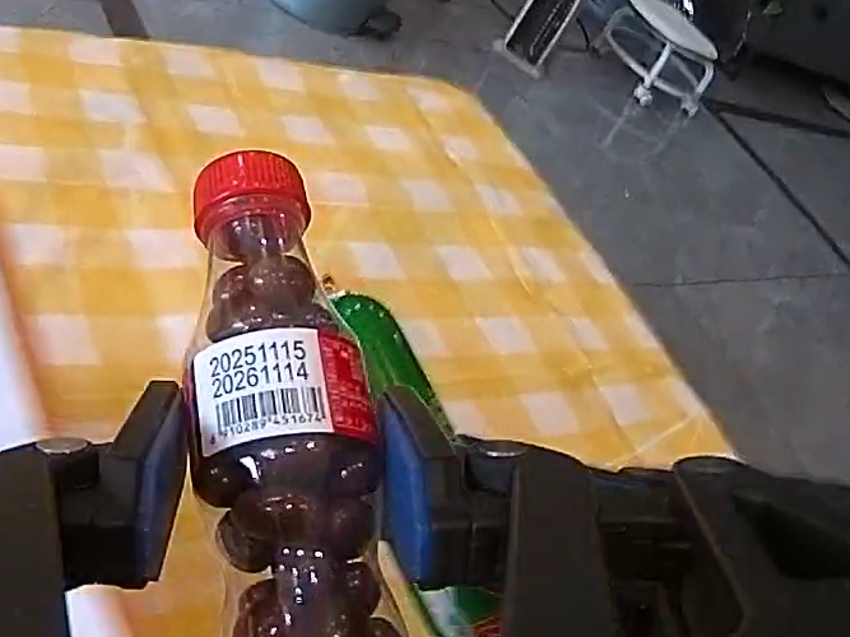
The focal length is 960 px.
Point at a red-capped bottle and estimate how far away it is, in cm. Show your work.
Pixel: (283, 455)
Endpoints: (192, 425), (371, 403)
Span in pixels = sqrt((371 - 192)^2 + (425 - 403)^2) = 180 px
Actual span: about 2.6 cm
Distance = focal length * actual span / span in pixels = 960 * 2.6 / 180 = 13.9 cm
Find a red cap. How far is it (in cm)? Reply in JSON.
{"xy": [247, 173], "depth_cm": 16.9}
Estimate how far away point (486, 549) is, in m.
0.101
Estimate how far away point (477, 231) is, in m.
0.588
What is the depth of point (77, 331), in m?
0.396
